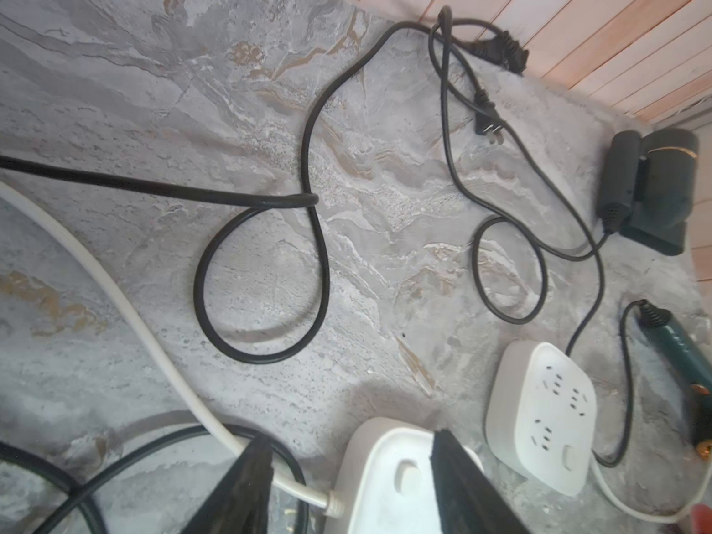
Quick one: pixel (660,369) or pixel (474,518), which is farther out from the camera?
pixel (660,369)
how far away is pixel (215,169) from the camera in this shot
7.3 in
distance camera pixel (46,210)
5.7 in
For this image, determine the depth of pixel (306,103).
8.7 in
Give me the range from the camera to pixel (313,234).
8.1 in
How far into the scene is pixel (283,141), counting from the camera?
8.2 in
